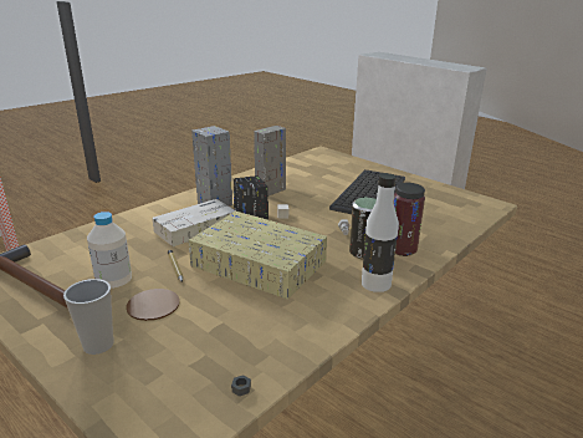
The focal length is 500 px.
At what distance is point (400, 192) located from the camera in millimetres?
1028

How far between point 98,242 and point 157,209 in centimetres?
36.1

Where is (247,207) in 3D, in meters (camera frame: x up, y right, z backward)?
(0.028, -0.101, -1.184)

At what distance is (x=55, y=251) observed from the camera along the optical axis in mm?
1091

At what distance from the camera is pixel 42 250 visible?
1095 millimetres

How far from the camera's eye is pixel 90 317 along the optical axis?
768 millimetres

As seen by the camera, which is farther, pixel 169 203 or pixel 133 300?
pixel 169 203

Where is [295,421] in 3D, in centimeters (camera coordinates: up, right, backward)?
(-65.1, 1.4, -160.0)

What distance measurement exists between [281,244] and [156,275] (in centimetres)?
25.7

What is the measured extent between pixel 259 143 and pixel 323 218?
260mm

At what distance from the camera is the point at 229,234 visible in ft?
3.40

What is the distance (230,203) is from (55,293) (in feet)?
1.65

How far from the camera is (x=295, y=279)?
3.100 ft

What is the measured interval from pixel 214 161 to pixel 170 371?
0.59m

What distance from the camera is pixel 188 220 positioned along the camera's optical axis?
1145 millimetres

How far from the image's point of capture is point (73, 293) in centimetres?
79.5

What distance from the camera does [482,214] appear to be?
128.2 centimetres

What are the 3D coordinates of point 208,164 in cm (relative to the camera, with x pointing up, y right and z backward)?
(13.1, -20.0, -121.9)

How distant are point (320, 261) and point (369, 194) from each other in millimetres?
382

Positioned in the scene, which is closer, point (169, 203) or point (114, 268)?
point (114, 268)
